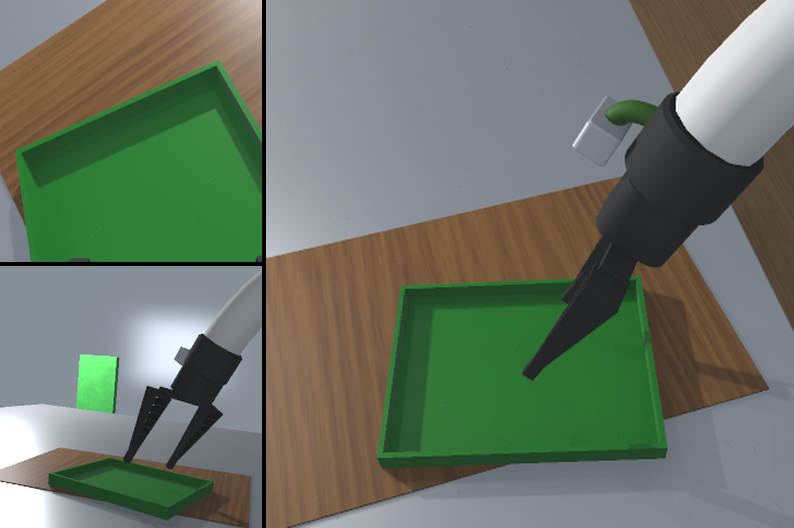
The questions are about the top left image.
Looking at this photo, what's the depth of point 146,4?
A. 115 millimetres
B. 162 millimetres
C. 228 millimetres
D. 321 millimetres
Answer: D. 321 millimetres
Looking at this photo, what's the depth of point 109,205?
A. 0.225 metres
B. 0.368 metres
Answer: A. 0.225 metres
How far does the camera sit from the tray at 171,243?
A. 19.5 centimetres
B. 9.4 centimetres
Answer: A. 19.5 centimetres
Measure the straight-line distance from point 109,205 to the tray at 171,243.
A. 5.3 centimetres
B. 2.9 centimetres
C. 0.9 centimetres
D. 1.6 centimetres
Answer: A. 5.3 centimetres
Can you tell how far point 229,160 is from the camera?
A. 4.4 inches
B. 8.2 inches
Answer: B. 8.2 inches
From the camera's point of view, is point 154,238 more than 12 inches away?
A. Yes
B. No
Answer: B. No
